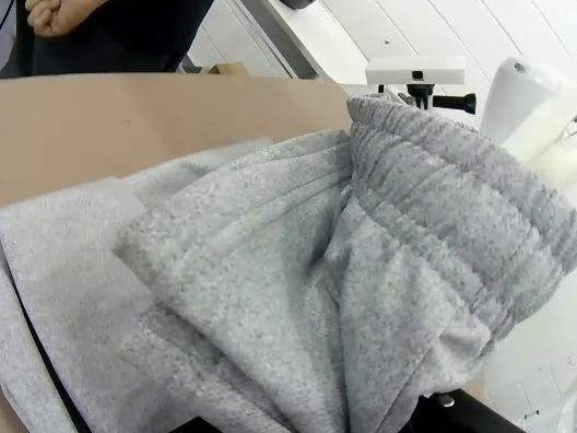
[request] I'm trying to figure out if the surface at x=496, y=382 or the surface at x=127, y=328 is closer to the camera. Which?
[reply] Of the surface at x=496, y=382 and the surface at x=127, y=328, nearest the camera position is the surface at x=127, y=328.
[request] Please estimate how far the surface at x=513, y=378 lies from the surface at x=225, y=31. (Unit: meters)
[reply] The segment joining the surface at x=513, y=378 and the surface at x=225, y=31 has a length of 2.41 m.
[request] Need depth of the surface at x=513, y=378 from the camera. (Unit: meters)
[reply] The surface at x=513, y=378 sits 1.81 m from the camera.
[request] Work out how far the surface at x=95, y=215 is from the camera's viewpoint. (Unit: meters)
[reply] Measured from the camera, the surface at x=95, y=215 is 0.19 m away.
